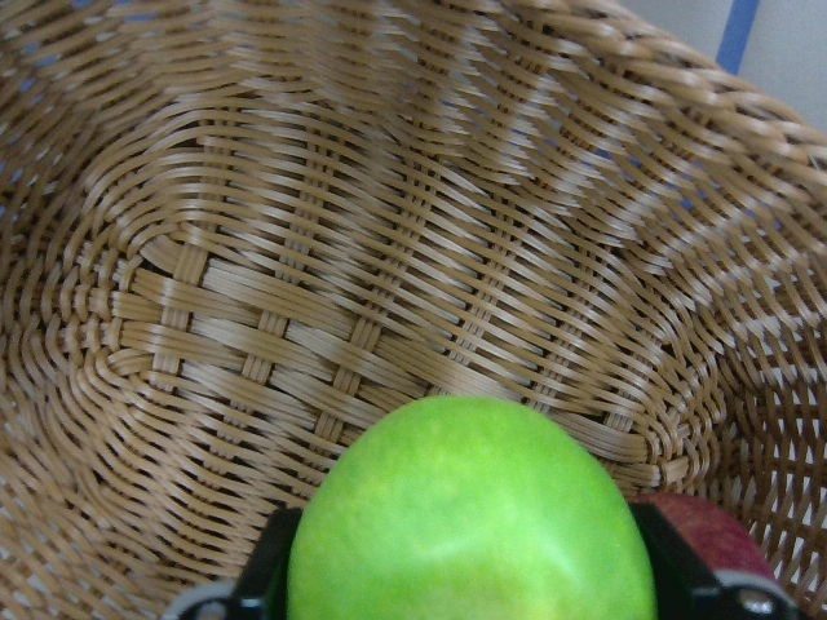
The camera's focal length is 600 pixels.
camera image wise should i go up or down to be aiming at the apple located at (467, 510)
up

